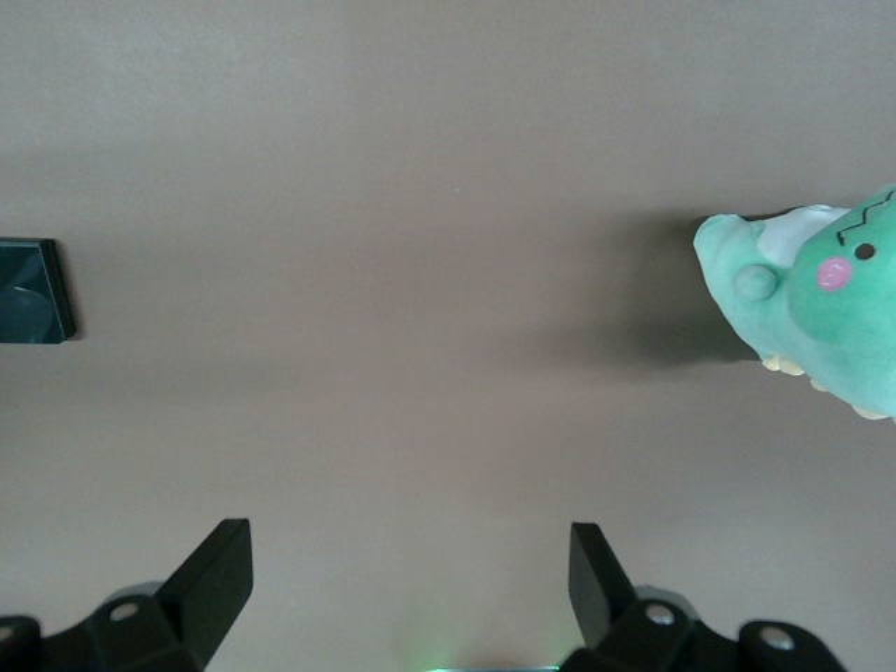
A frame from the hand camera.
Left/right offset of the plush dinosaur with respect to the end effector?

20.8 centimeters to the right

What is the forward (approach-axis) distance from the jaw tips to the plush dinosaur?

around 14.4 centimeters

Which way, up or down in the wrist camera picture, should the jaws move so they point straight at the plush dinosaur?

up

